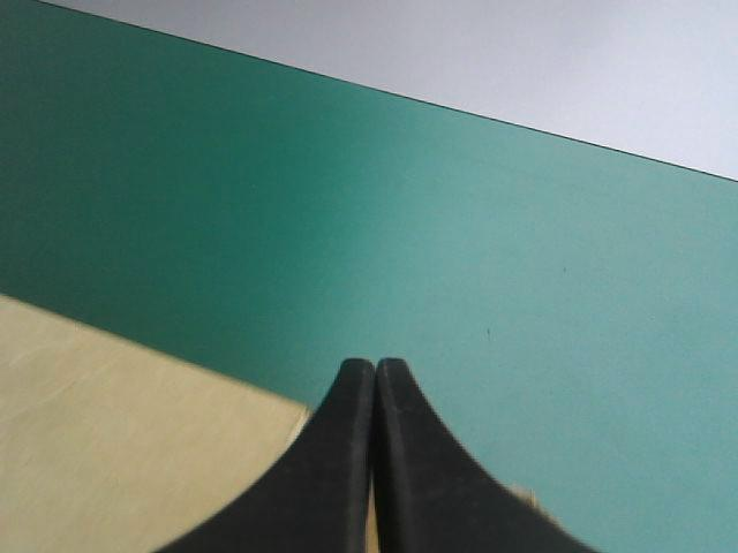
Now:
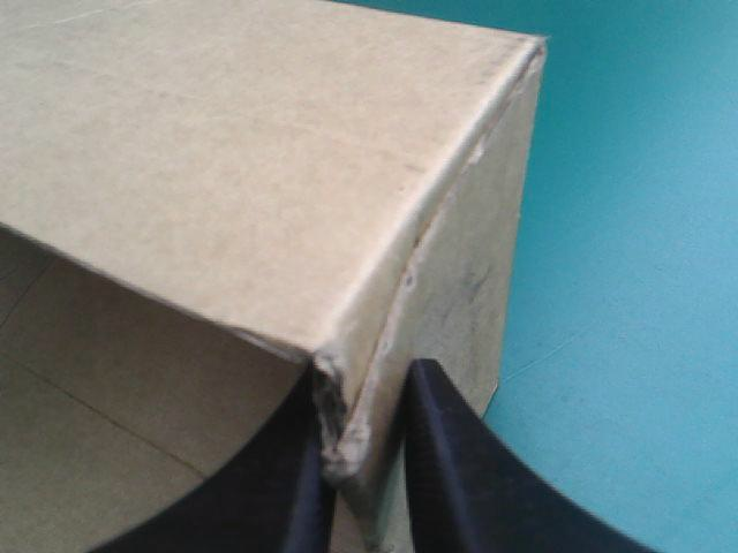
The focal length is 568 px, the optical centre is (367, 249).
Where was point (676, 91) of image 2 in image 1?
[423, 208]
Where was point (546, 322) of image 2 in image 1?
hidden
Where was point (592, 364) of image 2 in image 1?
hidden
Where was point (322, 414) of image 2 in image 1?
on the gripper
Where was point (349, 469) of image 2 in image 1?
out of view
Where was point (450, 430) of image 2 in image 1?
on the gripper
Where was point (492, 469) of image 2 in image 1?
on the gripper
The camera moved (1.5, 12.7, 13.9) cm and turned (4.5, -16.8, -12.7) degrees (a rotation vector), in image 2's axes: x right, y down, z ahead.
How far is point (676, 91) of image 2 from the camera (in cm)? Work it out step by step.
In image 1: (423, 208)
Lens distortion: small
Without the rotation = (423, 208) rotated by (-4.5, 16.8, 12.7) degrees = (603, 285)
Shift in y = 285 - 91 = 194 px
Pixels from centre = 285 - 249 = 36 px
Depth = (focal length * move down - pixels from centre * move ahead) / shift = (568 * 12.7 - 36 * 13.9) / 194 = (7213.6 - 500.4) / 194 = 6713.2 / 194 = 34.6 cm
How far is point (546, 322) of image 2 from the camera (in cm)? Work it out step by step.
In image 1: hidden, so can't triangulate
Depth: about 28.9 cm
